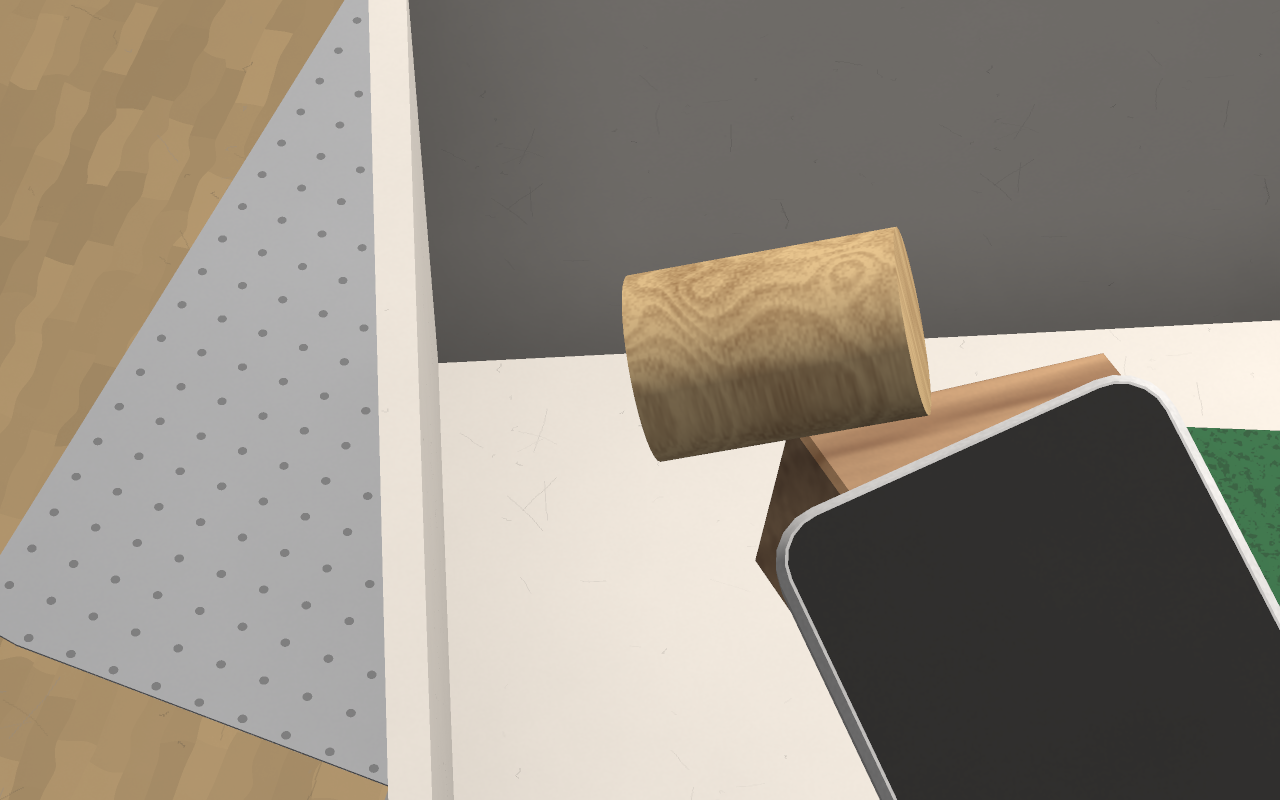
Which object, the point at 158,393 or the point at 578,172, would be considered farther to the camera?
the point at 158,393

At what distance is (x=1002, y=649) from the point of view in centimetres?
60.5

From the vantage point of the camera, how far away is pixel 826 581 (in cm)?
61.1

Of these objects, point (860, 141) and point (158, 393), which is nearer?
point (860, 141)

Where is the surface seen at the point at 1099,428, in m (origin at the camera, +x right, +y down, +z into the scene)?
(0.073, 0.005, 0.615)

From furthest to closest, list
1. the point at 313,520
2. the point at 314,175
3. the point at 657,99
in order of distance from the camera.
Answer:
1. the point at 314,175
2. the point at 313,520
3. the point at 657,99

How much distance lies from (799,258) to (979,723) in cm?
8.1

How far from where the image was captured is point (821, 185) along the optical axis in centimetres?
70.8

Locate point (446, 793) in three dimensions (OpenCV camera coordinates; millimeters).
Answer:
(-32, 65, 641)

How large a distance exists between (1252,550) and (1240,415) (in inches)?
2.43

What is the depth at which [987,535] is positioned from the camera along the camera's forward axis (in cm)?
61.1

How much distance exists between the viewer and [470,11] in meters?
0.663

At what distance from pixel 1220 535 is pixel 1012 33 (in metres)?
0.112

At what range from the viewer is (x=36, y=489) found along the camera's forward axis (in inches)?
57.51

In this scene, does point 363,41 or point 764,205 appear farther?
point 363,41

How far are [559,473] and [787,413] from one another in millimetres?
116

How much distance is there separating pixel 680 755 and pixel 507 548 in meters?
0.055

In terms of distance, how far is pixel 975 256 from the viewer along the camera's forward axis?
72.8 centimetres

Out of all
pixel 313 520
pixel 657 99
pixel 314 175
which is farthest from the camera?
pixel 314 175

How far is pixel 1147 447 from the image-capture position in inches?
24.16

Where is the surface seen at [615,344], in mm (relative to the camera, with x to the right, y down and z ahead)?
(-5, -11, 745)

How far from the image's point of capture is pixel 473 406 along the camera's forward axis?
0.740 m

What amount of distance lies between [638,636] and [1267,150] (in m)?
0.145
